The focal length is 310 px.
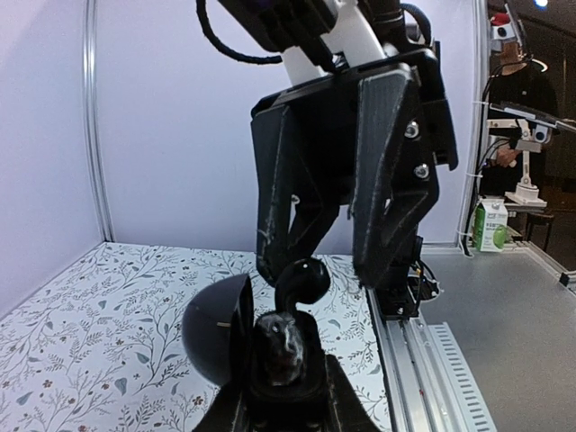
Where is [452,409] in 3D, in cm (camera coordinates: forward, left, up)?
(29.2, -21.0, -24.9)

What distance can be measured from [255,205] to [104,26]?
2.220 ft

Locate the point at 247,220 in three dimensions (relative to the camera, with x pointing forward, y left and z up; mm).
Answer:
(780, 98, -21)

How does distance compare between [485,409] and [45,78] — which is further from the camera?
[45,78]

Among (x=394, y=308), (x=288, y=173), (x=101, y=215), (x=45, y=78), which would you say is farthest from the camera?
(x=101, y=215)

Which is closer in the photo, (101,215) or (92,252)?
(92,252)

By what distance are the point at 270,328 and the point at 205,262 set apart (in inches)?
25.91

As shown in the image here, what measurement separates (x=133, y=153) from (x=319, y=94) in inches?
30.27

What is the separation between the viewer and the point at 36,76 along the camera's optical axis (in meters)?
0.51

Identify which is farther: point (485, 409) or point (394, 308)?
point (394, 308)

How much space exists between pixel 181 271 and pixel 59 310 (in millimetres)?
284

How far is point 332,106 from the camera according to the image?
0.13 metres

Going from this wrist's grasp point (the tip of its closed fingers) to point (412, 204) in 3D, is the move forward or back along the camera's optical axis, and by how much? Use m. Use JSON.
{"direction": "forward", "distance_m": 0.030}

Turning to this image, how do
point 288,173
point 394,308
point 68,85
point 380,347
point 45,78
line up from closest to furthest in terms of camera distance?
point 288,173, point 380,347, point 394,308, point 45,78, point 68,85

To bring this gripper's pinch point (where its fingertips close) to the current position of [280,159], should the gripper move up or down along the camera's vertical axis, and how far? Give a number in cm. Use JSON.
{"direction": "up", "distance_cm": 7.3}

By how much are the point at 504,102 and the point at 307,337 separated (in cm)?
73.3

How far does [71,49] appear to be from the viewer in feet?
2.00

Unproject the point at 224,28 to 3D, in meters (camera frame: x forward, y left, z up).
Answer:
(0.633, 0.145, 0.437)

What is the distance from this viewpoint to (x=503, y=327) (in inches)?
16.65

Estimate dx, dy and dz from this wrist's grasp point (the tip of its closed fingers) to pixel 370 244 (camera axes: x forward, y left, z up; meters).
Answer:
(-0.005, -0.025, 0.042)

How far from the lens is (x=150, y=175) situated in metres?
0.77

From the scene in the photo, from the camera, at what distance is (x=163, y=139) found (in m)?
0.74

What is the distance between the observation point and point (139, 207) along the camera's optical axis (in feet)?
2.65

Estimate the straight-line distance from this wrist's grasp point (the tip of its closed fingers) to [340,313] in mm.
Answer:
446

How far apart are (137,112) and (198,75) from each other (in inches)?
7.83

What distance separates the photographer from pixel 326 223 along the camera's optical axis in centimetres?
15.3

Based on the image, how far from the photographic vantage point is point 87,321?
45.3 centimetres
